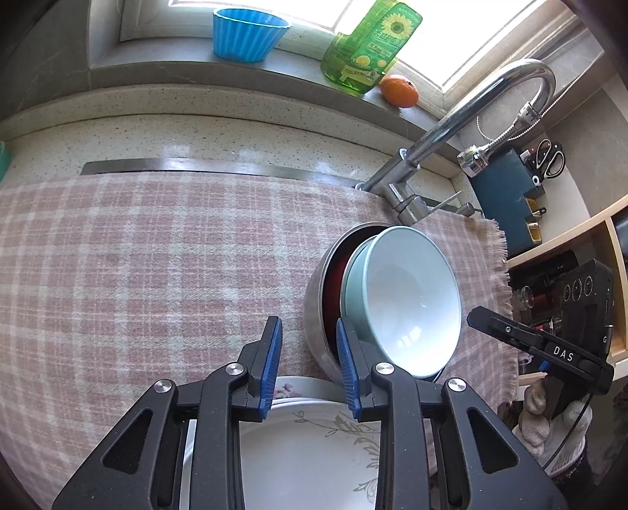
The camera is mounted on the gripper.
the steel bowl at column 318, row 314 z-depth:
143 millimetres
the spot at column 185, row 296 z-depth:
176 millimetres
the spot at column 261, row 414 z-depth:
65 millimetres
